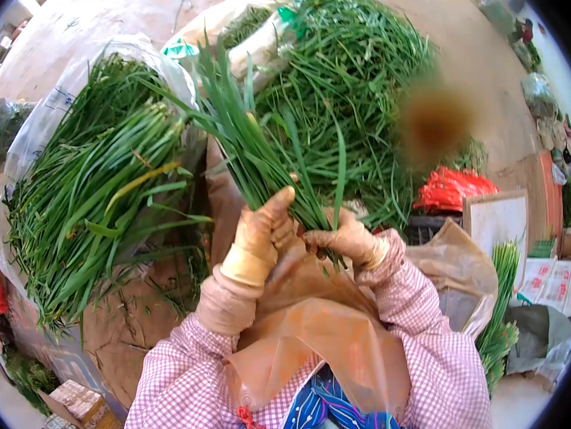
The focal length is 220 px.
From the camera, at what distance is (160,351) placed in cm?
23.8

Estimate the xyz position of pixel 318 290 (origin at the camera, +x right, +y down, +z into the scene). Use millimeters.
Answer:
(63, 139, 384)

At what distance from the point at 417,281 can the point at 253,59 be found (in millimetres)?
689

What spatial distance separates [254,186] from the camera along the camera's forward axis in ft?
0.901

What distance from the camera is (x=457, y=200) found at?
1.516 ft

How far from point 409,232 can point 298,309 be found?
0.546m

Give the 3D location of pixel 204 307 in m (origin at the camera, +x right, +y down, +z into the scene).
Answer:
(-0.113, 0.132, 0.274)

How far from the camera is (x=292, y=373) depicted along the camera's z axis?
18.9 cm

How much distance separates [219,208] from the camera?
0.368 meters

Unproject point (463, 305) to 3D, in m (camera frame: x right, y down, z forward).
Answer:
(0.350, 0.171, 0.291)

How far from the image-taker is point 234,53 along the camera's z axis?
0.502 m

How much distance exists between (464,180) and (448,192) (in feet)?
0.448

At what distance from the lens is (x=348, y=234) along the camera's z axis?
30.6cm

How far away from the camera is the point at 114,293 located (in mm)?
584

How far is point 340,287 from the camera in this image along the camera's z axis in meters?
0.396

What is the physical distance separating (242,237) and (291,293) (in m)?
0.163

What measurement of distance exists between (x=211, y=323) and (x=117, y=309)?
2.079 feet
